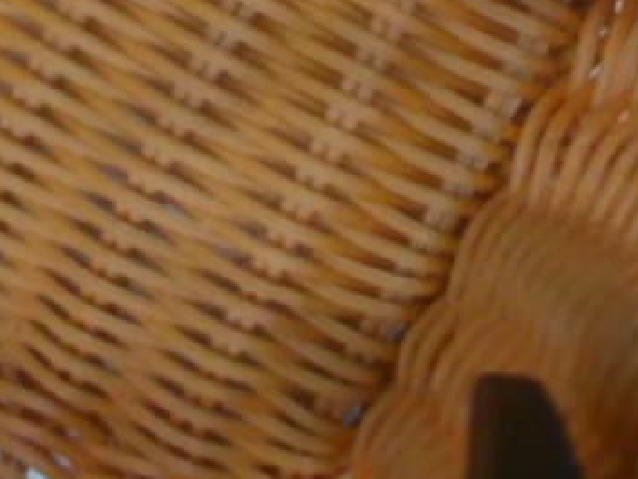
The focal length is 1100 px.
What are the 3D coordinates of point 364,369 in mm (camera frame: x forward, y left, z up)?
(189, -8, -22)

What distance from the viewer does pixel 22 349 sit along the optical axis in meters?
0.195

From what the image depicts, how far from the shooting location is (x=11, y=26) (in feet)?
0.603

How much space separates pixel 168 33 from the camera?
0.596 feet

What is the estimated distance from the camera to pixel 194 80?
183 millimetres

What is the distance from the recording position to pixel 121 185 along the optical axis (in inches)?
7.39

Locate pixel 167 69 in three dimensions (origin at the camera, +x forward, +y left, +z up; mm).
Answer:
(183, 26, 29)

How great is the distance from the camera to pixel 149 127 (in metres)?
0.185

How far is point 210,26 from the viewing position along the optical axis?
0.181 meters

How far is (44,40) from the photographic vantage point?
0.603 feet

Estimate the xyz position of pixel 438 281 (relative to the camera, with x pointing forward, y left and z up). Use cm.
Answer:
(18.4, -2.0, -0.7)

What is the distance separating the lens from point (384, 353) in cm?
18.7
